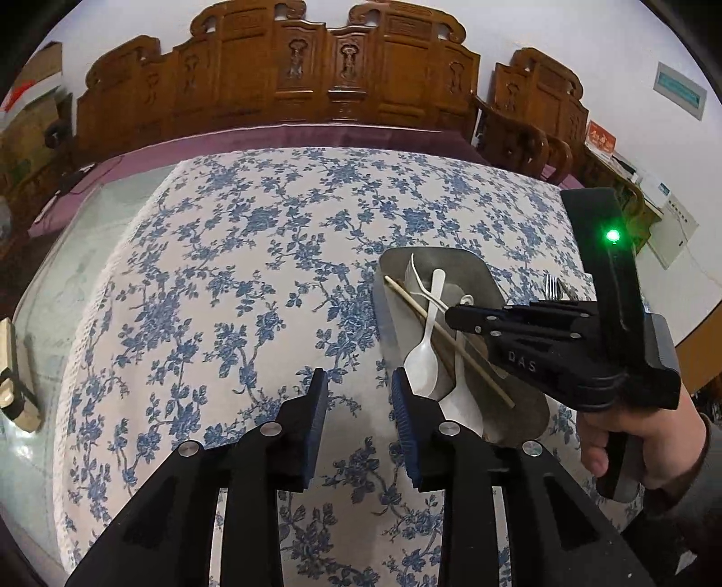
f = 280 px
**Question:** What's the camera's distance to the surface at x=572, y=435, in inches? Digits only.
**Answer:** 8.7

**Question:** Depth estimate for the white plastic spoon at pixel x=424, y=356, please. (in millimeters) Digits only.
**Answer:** 250

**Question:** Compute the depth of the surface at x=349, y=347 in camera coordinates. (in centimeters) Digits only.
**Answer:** 26.5

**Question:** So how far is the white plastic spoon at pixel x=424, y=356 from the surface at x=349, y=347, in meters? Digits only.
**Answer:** 0.071

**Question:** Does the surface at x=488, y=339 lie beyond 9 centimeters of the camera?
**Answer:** yes

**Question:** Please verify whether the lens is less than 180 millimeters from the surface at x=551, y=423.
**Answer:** no

